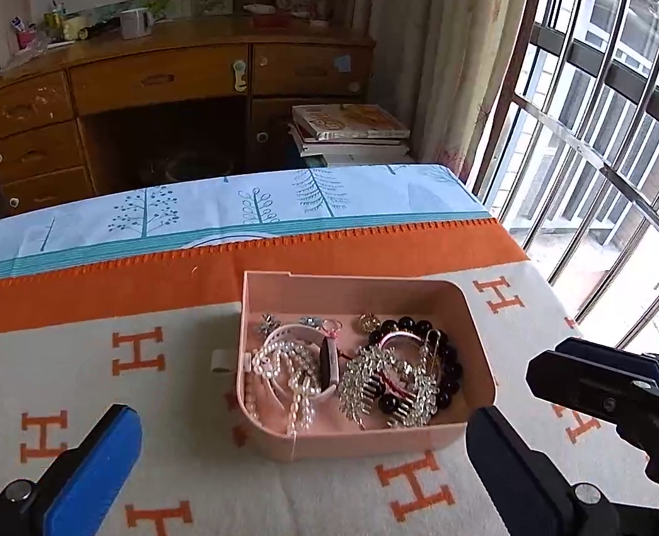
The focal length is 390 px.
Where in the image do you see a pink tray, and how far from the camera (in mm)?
(482, 364), 265 mm

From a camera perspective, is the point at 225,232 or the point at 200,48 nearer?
the point at 225,232

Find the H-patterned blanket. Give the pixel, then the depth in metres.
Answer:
(238, 533), 0.196 metres

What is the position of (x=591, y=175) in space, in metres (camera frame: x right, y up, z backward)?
(1.098, 0.403, -1.318)

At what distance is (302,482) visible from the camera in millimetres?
228

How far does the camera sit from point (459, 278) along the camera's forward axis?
1.268ft

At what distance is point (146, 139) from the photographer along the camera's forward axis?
1241mm

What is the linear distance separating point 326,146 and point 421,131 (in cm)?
23.2

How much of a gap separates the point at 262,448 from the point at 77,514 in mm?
184

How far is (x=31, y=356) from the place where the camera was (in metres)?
0.256

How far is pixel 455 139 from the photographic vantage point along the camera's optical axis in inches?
28.64

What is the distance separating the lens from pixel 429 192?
0.503 meters

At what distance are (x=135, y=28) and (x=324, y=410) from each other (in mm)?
1116

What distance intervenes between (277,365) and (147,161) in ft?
4.189

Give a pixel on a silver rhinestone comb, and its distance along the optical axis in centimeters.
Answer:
(362, 379), 26.1 centimeters

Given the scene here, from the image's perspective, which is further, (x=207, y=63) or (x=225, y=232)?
(x=207, y=63)

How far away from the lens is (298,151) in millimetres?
906

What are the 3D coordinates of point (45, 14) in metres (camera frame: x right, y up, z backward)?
(-0.989, 0.962, -0.891)

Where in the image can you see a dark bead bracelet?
[449,358]

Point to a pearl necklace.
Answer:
(286,376)

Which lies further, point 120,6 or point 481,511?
point 120,6

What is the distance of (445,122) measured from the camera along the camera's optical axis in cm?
73.4

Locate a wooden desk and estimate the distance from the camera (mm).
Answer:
(174, 87), 901 mm
